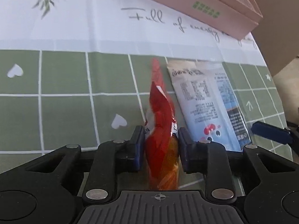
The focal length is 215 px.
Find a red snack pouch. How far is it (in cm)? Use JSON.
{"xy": [161, 121], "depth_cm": 13.6}
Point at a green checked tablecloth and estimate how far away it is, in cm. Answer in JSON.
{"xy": [44, 86], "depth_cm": 17.0}
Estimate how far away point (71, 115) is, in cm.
17.1
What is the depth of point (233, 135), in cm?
23.6
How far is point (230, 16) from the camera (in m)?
0.33
